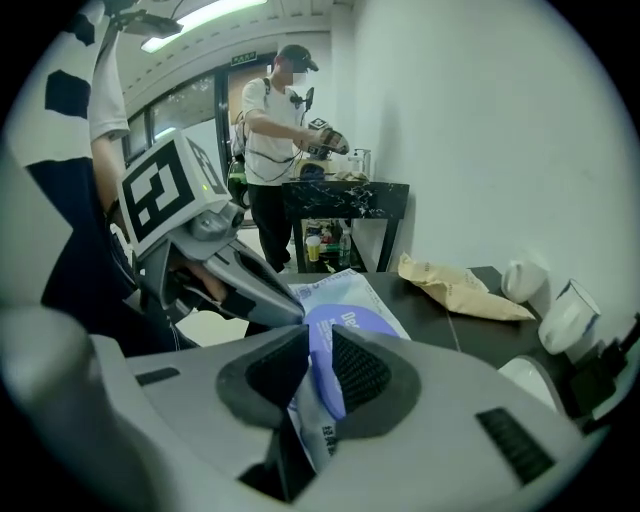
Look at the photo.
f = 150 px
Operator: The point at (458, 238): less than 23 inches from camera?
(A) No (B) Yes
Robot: B
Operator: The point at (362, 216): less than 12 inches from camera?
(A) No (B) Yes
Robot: A
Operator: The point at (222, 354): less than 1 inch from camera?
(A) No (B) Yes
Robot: A
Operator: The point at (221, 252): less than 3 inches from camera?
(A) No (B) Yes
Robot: A
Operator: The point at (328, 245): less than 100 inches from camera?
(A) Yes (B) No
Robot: A
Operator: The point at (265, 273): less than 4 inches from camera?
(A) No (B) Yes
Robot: A
